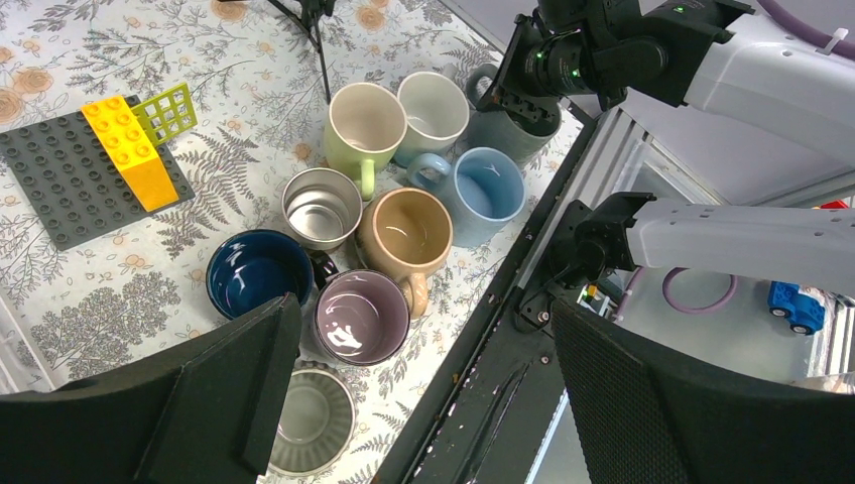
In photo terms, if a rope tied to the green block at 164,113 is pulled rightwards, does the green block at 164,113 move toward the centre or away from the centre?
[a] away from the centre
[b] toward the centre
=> [b] toward the centre
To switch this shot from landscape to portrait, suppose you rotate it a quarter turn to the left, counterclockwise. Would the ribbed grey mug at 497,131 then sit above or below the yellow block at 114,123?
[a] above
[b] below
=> [a] above
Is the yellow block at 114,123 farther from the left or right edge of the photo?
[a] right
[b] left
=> [a] right
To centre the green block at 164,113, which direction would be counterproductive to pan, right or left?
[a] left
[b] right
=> [b] right
